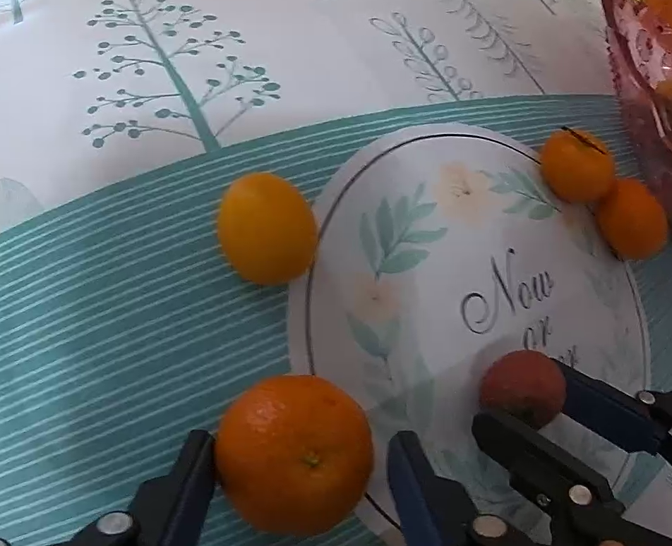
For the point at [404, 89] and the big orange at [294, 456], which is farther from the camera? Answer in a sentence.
The point at [404, 89] is the farther one.
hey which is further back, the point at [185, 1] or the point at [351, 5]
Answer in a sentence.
The point at [351, 5] is deeper.
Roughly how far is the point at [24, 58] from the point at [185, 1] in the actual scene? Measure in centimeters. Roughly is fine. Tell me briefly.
Around 9 centimetres, point to point.
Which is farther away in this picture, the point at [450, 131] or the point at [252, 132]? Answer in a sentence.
The point at [450, 131] is farther.
